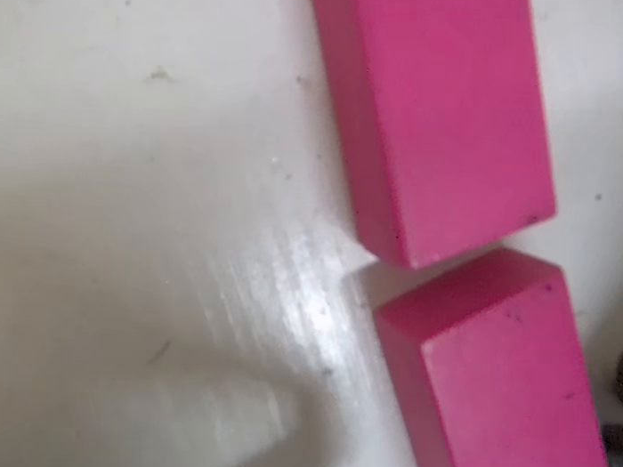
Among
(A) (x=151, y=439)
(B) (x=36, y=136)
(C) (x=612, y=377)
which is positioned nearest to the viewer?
(B) (x=36, y=136)

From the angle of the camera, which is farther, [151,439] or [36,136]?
[151,439]

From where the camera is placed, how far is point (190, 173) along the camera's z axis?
0.092m

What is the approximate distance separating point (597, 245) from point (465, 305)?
33 mm

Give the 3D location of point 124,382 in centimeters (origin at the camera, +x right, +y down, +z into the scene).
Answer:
(-3.2, 2.3, 9.7)

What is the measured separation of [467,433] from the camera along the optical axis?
0.110 metres

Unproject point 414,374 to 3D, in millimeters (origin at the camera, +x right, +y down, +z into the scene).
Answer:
(16, 22, 109)

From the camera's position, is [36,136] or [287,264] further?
[287,264]

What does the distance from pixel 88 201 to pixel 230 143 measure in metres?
0.024

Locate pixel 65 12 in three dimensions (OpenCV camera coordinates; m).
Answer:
(-0.035, -0.030, 0.078)

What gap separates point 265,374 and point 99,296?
0.107ft

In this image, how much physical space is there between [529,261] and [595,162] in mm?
22

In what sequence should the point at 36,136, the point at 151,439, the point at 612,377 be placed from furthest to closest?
1. the point at 612,377
2. the point at 151,439
3. the point at 36,136

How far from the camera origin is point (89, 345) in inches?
3.66

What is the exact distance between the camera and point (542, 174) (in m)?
0.103

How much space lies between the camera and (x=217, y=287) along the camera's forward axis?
0.099 metres

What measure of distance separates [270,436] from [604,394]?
0.227ft

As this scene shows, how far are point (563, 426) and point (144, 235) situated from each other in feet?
0.259

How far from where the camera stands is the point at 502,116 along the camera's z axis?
98 mm

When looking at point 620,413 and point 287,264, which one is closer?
point 287,264

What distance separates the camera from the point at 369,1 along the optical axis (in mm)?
85

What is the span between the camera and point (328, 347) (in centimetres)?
11.1

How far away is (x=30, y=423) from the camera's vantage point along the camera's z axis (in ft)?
0.302
